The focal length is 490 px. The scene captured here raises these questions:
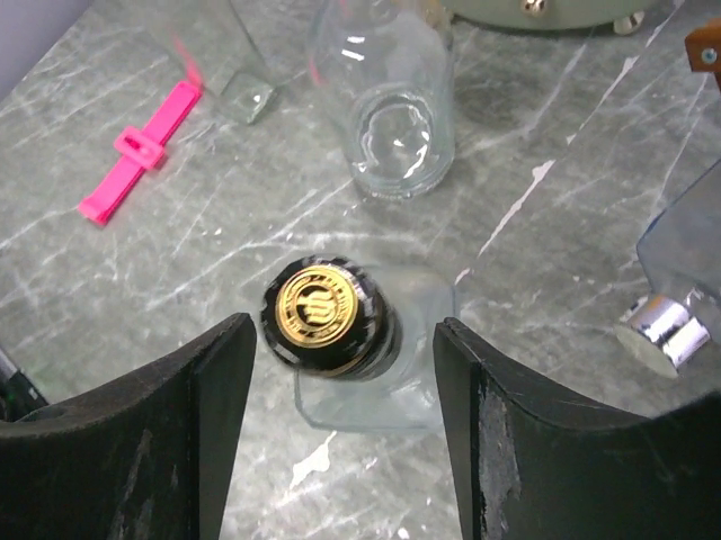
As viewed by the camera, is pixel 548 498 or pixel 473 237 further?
pixel 473 237

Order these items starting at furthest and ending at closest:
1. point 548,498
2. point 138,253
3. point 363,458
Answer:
point 138,253 > point 363,458 > point 548,498

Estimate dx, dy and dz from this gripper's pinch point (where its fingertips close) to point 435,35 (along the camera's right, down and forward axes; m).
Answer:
(0.049, -0.156, 0.135)

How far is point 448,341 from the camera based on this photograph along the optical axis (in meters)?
0.119

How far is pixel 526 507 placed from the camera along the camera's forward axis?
0.067m

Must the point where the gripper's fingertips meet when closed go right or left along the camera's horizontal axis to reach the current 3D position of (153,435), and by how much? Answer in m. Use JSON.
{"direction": "left", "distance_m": 0.028}

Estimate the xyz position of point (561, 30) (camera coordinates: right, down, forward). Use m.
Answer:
(0.176, -0.209, 0.422)

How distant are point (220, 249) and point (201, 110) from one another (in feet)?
0.476

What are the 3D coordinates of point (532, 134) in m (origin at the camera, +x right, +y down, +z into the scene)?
(0.143, -0.113, 0.404)

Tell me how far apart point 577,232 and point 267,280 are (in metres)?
0.253

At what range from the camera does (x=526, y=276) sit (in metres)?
0.377

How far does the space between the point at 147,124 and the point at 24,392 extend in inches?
10.57

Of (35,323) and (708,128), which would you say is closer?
(708,128)

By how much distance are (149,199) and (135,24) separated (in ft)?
0.690

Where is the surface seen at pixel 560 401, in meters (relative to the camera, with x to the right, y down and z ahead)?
(0.034, 0.022, 0.082)

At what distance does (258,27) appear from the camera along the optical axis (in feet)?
1.588

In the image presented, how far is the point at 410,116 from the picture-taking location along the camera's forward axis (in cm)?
31.9

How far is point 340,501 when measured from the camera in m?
0.362

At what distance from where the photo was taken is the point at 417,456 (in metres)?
0.360

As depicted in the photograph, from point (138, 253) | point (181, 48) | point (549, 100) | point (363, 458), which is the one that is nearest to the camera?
point (363, 458)

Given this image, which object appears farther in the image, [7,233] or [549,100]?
[7,233]

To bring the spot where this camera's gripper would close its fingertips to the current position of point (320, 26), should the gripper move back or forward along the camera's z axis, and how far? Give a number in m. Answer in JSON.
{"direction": "forward", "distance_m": 0.133}

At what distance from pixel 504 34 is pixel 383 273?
0.242 meters

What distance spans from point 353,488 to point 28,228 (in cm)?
39.6

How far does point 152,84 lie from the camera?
49.1 cm

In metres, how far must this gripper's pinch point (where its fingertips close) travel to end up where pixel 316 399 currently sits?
0.251

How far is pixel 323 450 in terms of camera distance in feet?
1.224
